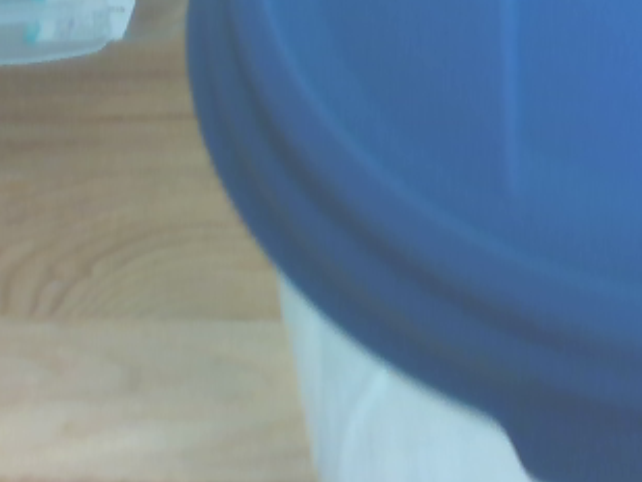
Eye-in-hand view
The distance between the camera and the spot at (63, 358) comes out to 36.6 centimetres.
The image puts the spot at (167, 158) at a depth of 40.0 centimetres.
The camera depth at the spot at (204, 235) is 38.5 centimetres.
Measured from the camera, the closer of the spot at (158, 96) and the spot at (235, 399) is the spot at (235, 399).
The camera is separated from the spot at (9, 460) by 35.1 centimetres.
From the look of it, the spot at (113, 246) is 38.5 centimetres from the camera.
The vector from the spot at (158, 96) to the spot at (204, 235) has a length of 5.5 centimetres.
